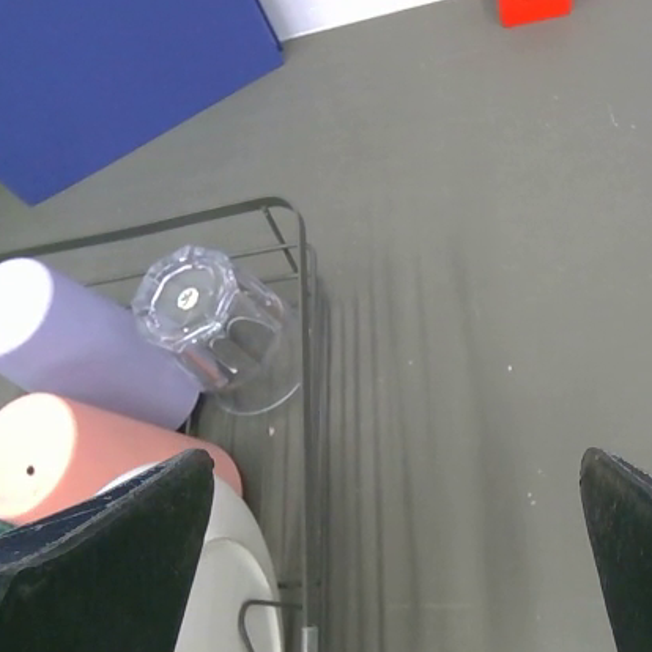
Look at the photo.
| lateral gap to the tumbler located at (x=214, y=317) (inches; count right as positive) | -4.1 |
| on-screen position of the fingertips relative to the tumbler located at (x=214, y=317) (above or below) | below |
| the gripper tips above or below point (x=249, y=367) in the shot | below |
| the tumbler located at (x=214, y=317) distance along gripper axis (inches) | 6.4 |
